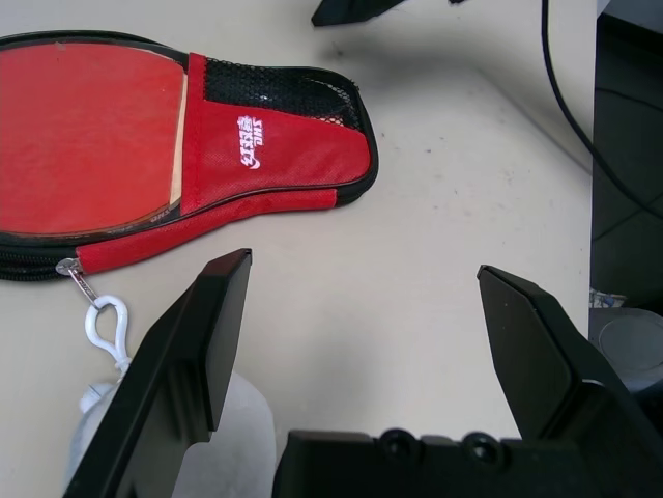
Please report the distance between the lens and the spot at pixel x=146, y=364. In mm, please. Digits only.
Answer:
76
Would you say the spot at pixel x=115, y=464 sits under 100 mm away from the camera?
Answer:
yes
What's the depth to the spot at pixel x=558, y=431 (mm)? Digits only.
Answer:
84
